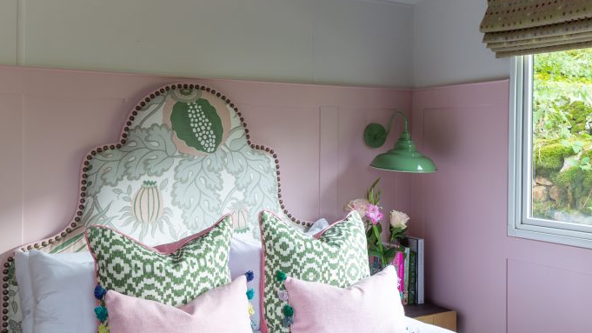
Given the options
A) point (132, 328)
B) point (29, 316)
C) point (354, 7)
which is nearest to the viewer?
point (132, 328)

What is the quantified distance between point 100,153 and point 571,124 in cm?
216

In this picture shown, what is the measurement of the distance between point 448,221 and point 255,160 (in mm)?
1120

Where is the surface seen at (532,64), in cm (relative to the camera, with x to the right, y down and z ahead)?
(116, -50, 324)

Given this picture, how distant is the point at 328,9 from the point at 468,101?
0.95 metres

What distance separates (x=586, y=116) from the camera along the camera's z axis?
2979 mm

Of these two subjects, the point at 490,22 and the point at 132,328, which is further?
the point at 490,22

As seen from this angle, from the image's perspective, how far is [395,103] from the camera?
13.3ft

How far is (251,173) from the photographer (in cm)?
361

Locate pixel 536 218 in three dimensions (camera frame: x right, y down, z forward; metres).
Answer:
(1.18, 0.26, 3.26)

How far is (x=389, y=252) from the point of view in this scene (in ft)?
12.5

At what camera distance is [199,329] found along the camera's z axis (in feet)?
8.35

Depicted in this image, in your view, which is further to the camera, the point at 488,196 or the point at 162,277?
the point at 488,196

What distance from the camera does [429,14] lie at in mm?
3965

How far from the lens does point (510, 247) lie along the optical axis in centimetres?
333

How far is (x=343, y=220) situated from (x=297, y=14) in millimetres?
1244

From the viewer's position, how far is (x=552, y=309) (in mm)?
3091

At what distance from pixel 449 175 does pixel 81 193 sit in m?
1.85

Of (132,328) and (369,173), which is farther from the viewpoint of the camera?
(369,173)

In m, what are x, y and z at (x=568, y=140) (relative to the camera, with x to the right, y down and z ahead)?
(1.29, -0.12, 3.09)

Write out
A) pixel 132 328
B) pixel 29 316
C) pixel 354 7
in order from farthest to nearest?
pixel 354 7, pixel 29 316, pixel 132 328

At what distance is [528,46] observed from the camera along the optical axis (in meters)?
3.12

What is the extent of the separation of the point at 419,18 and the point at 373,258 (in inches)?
57.2
